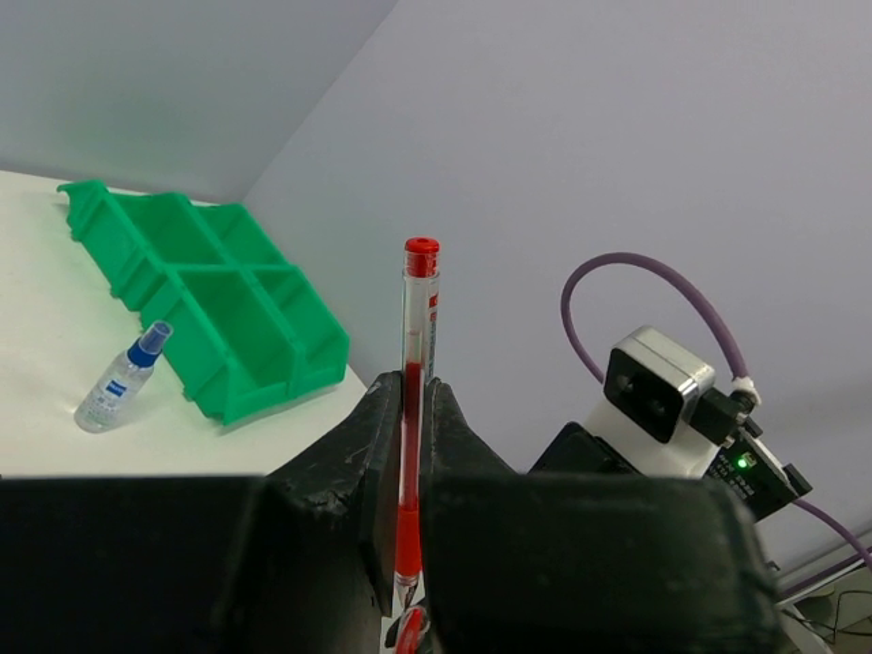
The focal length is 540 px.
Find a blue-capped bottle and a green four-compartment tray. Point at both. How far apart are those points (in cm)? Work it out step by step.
Blue-capped bottle: at (98, 414), depth ≈ 46.3 cm
Green four-compartment tray: at (255, 344), depth ≈ 67.1 cm
Gap across the image ≈ 8.9 cm
Depth gap = 67.1 - 46.3 = 20.8 cm
Straight-line distance = sqrt(gap across the image^2 + depth gap^2) = sqrt(8.9^2 + 20.8^2) = 22.6 cm
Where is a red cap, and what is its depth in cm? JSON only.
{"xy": [423, 251], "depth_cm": 11.1}
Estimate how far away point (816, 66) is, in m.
0.635
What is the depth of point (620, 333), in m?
0.756
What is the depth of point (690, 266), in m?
0.712
